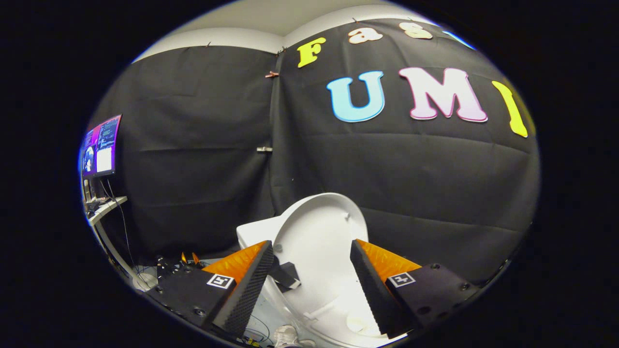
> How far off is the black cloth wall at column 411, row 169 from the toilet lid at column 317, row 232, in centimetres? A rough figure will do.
49 centimetres
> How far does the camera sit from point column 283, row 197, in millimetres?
1143 millimetres
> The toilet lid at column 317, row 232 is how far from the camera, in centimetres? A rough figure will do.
36 centimetres
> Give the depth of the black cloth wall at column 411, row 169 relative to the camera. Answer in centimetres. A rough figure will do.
57 centimetres
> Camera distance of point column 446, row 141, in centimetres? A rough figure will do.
44 centimetres
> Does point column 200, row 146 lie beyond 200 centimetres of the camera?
no
